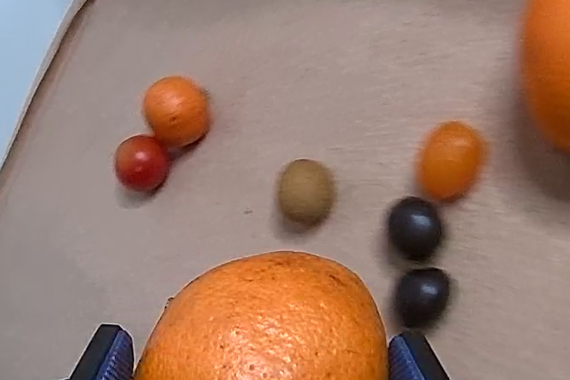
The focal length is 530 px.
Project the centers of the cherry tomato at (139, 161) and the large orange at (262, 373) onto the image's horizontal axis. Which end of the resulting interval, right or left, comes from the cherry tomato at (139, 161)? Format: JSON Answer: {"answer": "left"}
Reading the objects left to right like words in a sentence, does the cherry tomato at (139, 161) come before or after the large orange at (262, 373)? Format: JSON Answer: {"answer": "before"}
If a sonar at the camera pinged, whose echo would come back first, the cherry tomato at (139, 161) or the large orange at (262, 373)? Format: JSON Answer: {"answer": "the large orange"}
